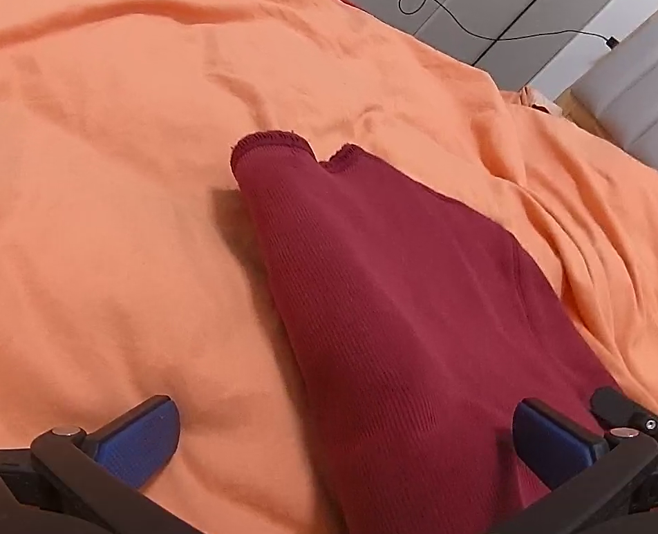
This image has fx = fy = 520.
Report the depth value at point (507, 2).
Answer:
Approximately 163.6 centimetres.
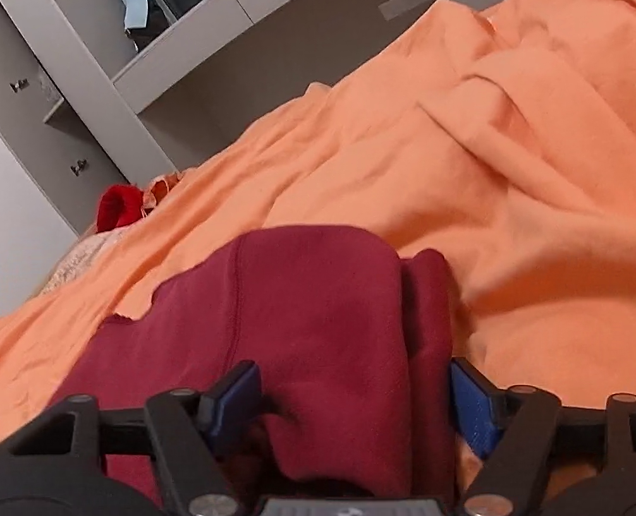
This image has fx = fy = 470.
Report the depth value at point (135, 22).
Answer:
Approximately 178.1 centimetres.
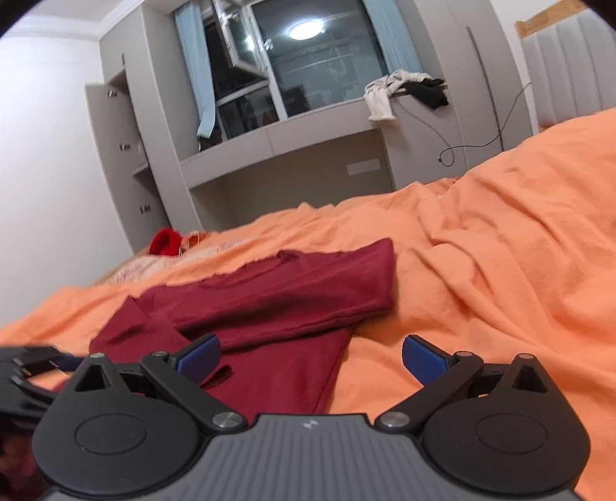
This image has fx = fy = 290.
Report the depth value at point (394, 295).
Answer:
Approximately 28.1 centimetres.
